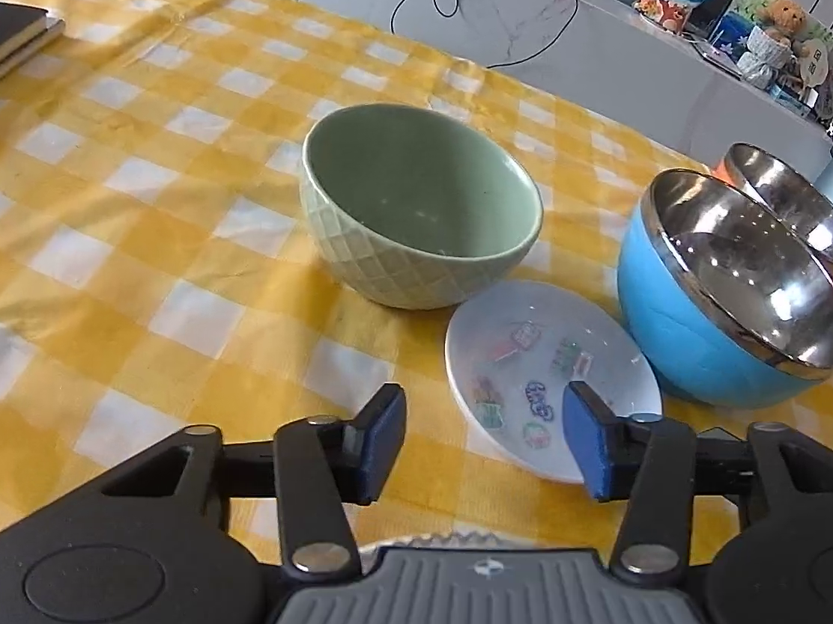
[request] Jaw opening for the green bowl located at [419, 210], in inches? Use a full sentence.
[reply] The breadth of the green bowl located at [419, 210] is about 3.7 in.
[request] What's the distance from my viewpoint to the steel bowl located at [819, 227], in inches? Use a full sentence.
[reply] The steel bowl located at [819, 227] appears at a camera distance of 13.9 in.
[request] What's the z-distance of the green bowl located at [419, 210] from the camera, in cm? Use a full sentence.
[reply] From the lens, the green bowl located at [419, 210] is about 25.4 cm away.
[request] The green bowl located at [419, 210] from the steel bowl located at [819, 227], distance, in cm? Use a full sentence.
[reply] The distance from the green bowl located at [419, 210] to the steel bowl located at [819, 227] is 29.0 cm.
